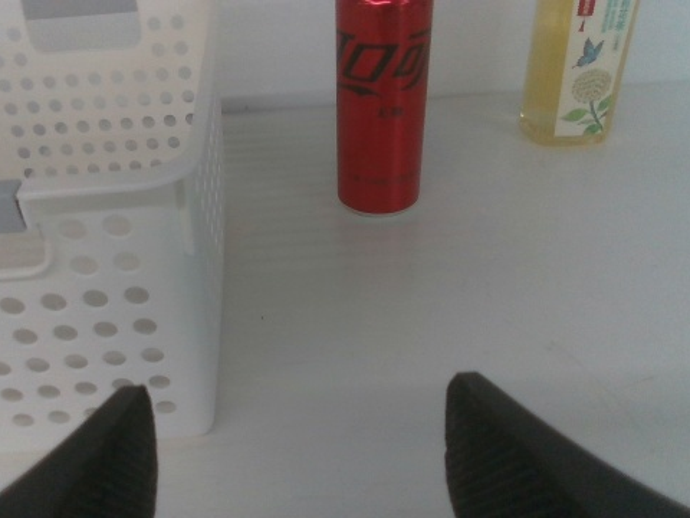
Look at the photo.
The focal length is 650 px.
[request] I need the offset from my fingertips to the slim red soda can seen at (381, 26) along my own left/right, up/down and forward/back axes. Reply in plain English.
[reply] The TCP reaches the slim red soda can seen at (381, 26) after a tool-frame translation of 49 millimeters right, 63 millimeters up and 276 millimeters forward.
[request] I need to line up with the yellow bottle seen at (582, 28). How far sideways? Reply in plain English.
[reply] Taken left-right from the claw, the yellow bottle seen at (582, 28) is located 199 millimeters right.
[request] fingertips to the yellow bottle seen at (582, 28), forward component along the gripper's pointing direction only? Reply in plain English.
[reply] The yellow bottle seen at (582, 28) lies ahead of the gripper tips, along the gripper axis, by 371 millimeters.
